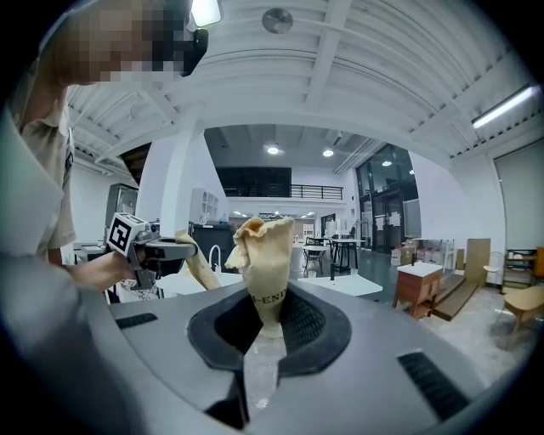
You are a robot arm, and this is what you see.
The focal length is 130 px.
How far back from the lens is pixel [211, 234]? I need it in feet. Roughly is fine. Return JSON. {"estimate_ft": 5}
How far back from the lens is pixel [341, 229]? I need it in feet. Roughly is fine. Return JSON. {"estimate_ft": 23}
How far back from the lens is pixel [173, 200]? I need it in feet. Roughly is fine. Return JSON. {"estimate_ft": 4}
How far back from the lens is pixel [199, 207]? I need it in feet. Roughly is fine. Return JSON. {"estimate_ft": 9}
